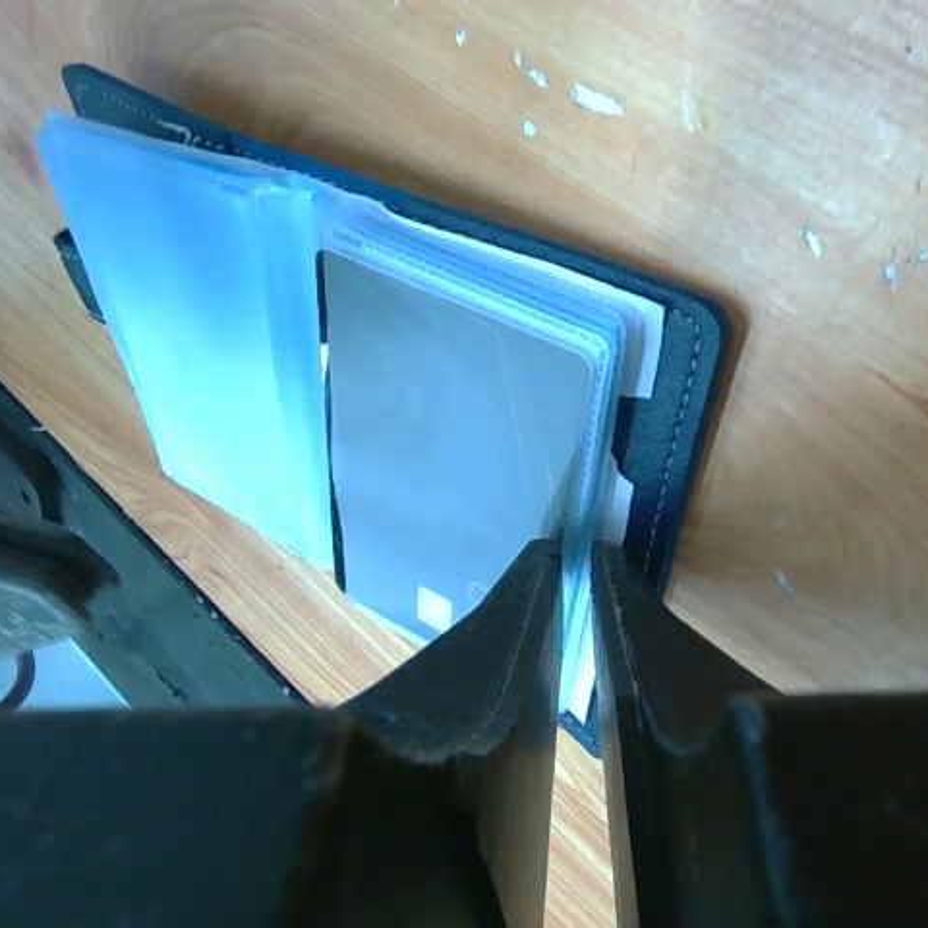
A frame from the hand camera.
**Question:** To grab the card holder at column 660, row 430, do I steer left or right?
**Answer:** right

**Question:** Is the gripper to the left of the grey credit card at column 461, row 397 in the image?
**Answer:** No.

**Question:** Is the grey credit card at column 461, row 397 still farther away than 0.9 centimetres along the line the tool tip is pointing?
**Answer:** Yes.

